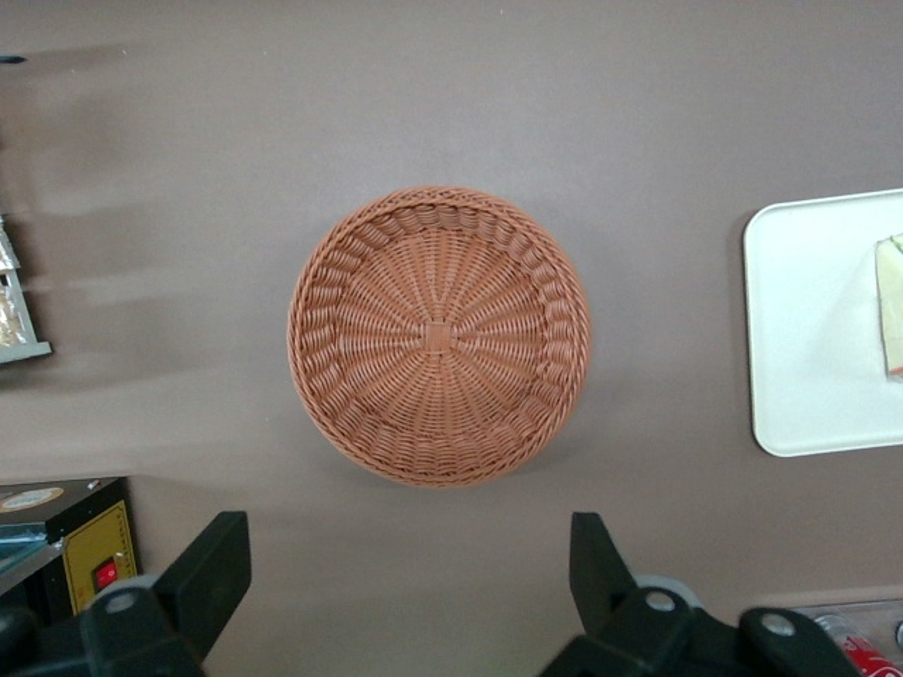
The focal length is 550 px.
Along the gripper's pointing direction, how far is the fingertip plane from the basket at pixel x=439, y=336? Still 412 millimeters.
